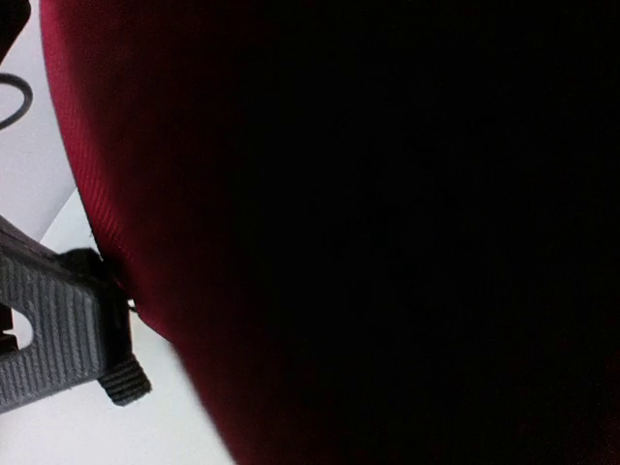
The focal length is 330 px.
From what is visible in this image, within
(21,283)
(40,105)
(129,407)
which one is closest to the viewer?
(21,283)

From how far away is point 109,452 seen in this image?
0.252 m

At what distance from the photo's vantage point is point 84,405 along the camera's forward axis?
0.946 ft

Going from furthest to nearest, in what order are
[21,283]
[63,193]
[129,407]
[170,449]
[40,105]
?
[63,193] > [40,105] > [129,407] > [170,449] > [21,283]

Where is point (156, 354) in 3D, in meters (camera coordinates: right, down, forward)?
(-0.156, 0.129, 0.317)

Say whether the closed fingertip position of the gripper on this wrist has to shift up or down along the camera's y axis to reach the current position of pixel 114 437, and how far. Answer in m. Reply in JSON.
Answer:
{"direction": "down", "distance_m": 0.160}

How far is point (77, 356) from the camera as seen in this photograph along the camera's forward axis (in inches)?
1.80

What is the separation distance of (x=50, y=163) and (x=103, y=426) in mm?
521

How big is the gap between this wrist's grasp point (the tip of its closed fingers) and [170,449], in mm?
253

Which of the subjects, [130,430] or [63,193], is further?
[63,193]

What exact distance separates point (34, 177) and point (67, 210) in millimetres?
97

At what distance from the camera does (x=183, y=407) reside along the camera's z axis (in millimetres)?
277

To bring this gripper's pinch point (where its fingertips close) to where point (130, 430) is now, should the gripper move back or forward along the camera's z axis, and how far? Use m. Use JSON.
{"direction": "forward", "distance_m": 0.172}

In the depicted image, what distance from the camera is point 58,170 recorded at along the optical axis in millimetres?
549

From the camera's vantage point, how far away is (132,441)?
0.259 metres

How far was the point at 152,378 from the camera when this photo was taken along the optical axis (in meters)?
0.301

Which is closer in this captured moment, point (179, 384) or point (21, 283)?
point (21, 283)

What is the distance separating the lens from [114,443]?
258 mm

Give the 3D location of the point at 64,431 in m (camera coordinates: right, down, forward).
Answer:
(-0.276, 0.229, 0.269)

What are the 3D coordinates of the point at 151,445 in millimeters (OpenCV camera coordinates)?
(-146, 205, 255)

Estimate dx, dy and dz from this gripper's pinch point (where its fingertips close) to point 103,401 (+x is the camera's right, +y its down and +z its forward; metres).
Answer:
(-0.222, 0.134, 0.195)

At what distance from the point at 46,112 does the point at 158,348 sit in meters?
0.536

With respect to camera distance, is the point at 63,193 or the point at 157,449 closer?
the point at 157,449

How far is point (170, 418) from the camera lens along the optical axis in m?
0.271

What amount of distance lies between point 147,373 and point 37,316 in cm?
31.6

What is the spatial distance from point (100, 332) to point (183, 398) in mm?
287
